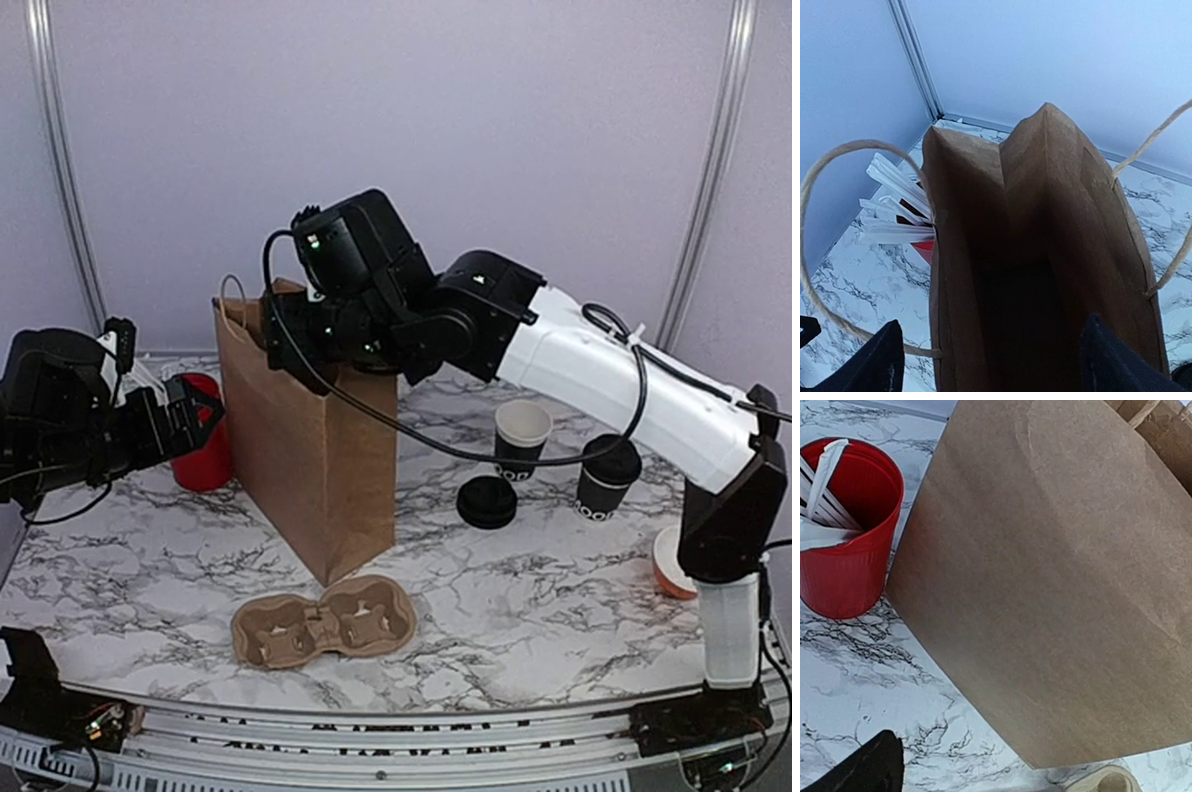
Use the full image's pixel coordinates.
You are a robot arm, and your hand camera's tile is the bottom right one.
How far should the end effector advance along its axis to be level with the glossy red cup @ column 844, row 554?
Roughly 14.7 centimetres.
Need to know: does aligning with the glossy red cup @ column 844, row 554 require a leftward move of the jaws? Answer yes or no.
yes
